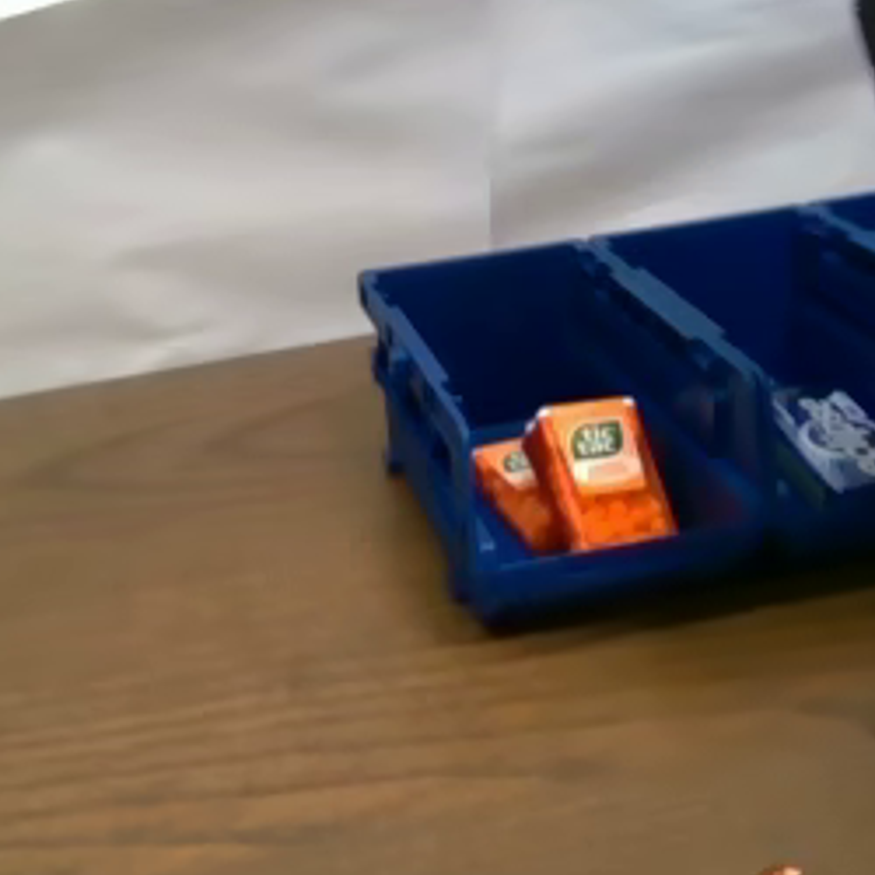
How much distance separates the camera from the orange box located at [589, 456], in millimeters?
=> Approximately 394 mm.
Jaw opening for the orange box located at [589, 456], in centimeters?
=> Just about 3.7 cm.
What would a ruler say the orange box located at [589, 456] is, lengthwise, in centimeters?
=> close to 5.3 cm
